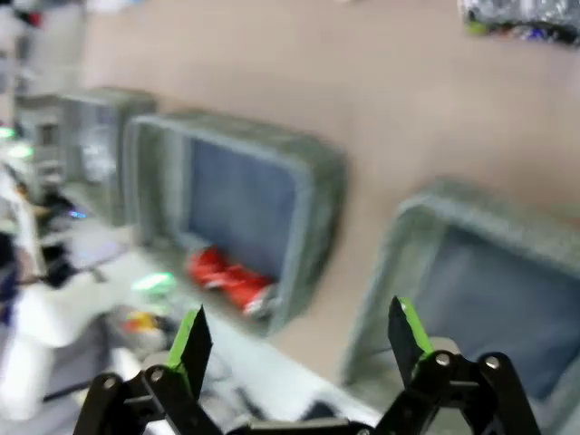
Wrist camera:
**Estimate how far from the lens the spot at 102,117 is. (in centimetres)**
~61.2 cm.

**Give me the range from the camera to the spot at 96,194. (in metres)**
~0.632 m.

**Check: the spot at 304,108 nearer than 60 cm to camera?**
Yes.

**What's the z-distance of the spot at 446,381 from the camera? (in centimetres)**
~8.5 cm.

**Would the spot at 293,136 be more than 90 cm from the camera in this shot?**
No.

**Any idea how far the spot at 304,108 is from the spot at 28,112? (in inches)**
~82.4 in.

